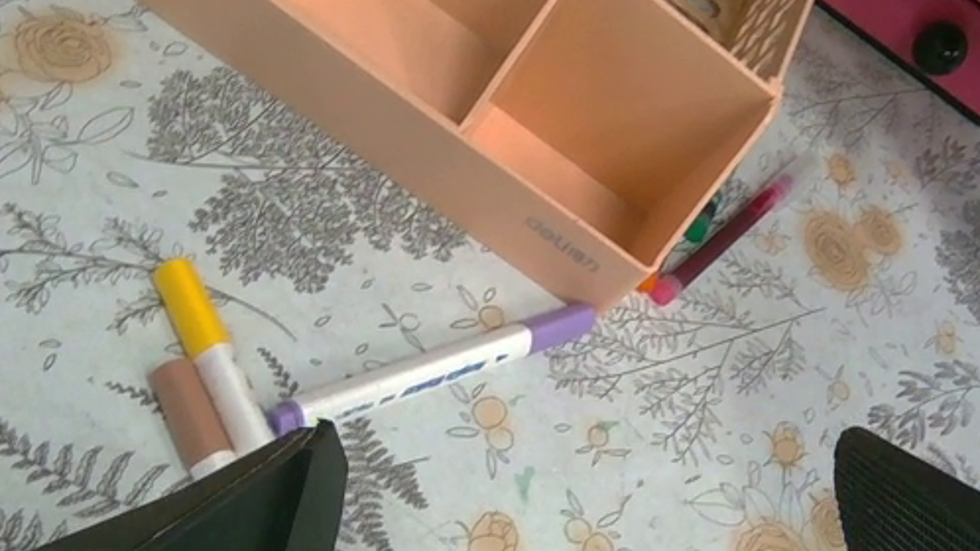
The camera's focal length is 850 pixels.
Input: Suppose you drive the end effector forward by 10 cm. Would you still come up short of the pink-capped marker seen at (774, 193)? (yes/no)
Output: Yes
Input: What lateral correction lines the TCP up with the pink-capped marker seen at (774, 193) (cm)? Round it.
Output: 9 cm right to line up with the pink-capped marker seen at (774, 193).
